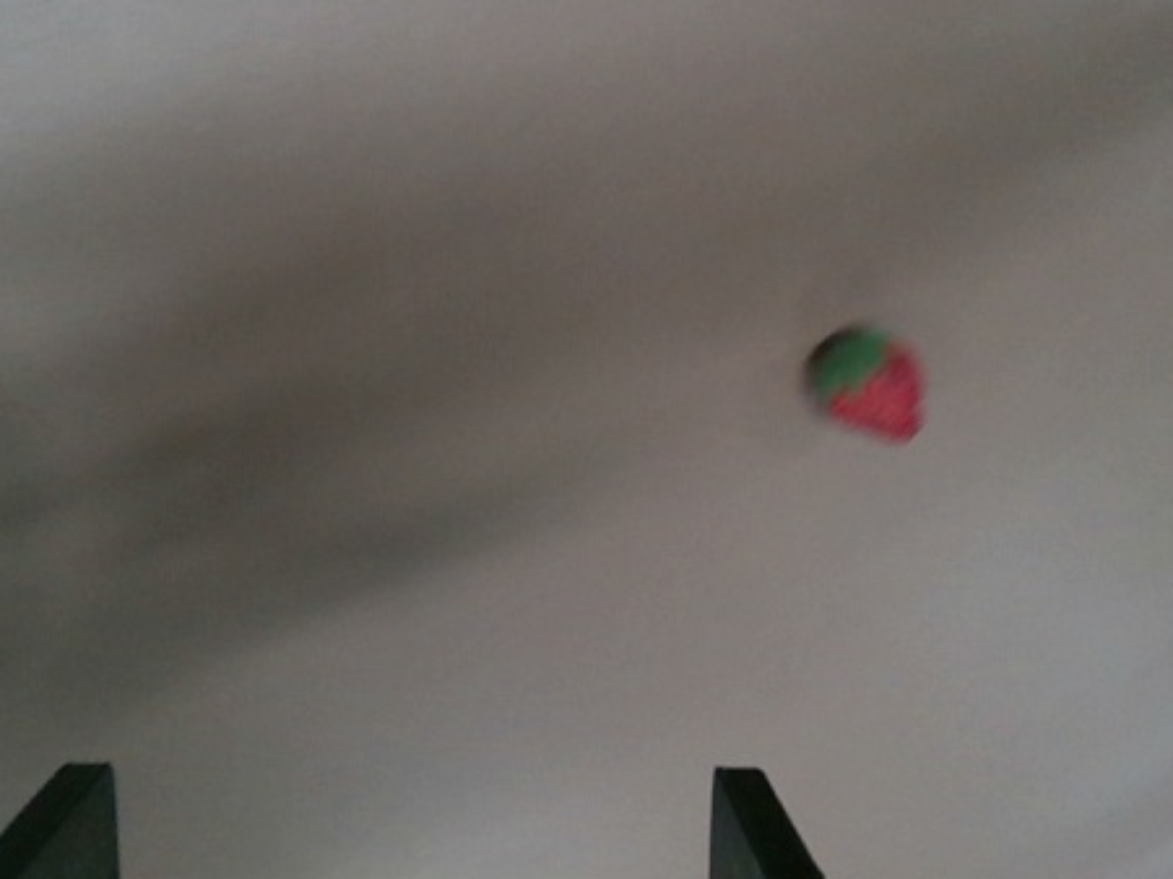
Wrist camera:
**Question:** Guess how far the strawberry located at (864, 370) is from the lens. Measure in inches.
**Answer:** ~12.8 inches

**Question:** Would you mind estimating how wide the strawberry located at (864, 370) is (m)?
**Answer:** ~0.037 meters

